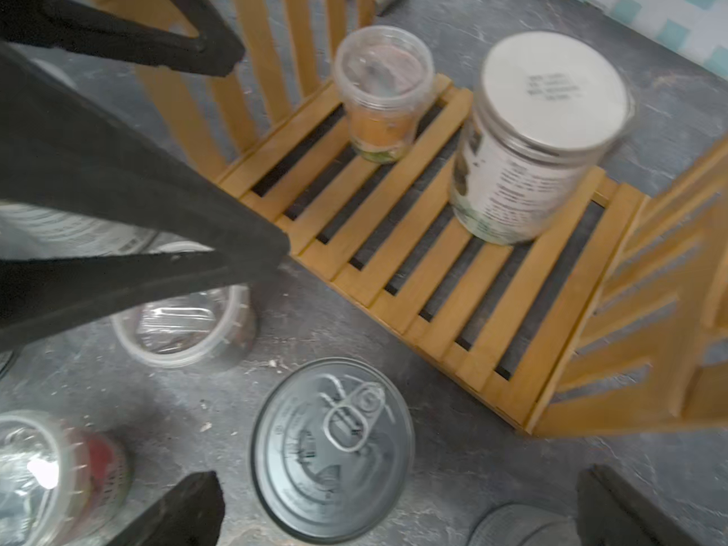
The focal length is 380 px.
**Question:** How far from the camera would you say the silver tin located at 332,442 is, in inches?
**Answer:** 7 inches

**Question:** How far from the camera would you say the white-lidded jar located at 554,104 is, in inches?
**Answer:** 8 inches

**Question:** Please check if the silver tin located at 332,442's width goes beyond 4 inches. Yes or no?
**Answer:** no

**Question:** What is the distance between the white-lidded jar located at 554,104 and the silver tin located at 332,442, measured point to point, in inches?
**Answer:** 8 inches

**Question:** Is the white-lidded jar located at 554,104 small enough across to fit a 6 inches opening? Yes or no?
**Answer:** yes

